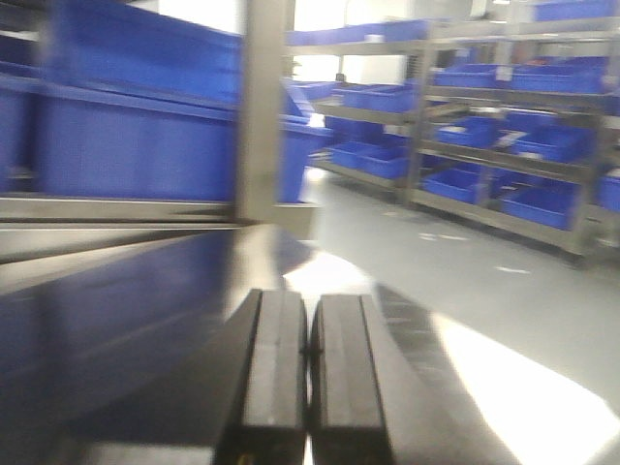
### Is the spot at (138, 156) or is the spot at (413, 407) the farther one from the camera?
spot at (138, 156)

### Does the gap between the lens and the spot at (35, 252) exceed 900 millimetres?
No.

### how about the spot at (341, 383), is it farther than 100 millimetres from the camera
No.

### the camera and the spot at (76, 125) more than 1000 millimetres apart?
No.

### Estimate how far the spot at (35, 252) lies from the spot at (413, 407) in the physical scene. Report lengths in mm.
607

